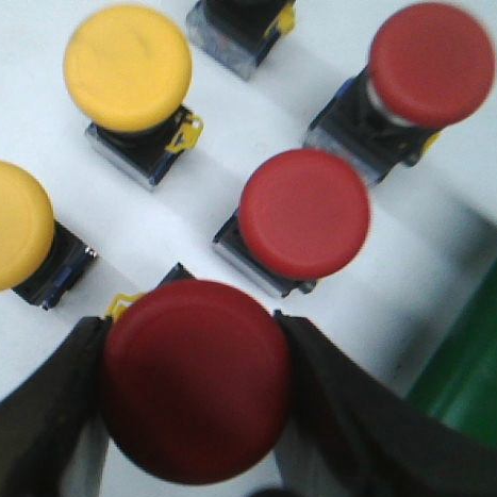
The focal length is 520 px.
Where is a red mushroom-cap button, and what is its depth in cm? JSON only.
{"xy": [431, 53], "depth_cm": 15.8}
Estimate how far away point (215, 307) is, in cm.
10.5
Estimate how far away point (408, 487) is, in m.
0.061
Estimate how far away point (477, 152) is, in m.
0.234
